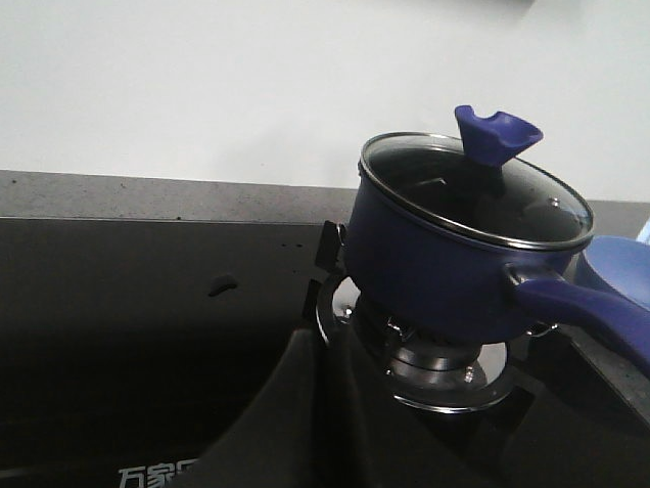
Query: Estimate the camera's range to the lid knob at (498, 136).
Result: Approximately 12.5 inches.
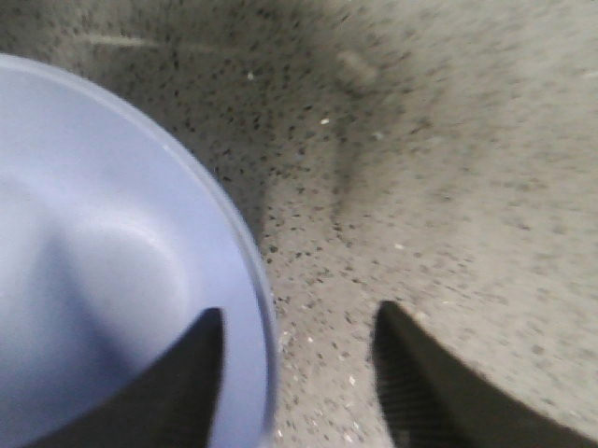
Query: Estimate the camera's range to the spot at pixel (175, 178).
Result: Approximately 4.8 inches.
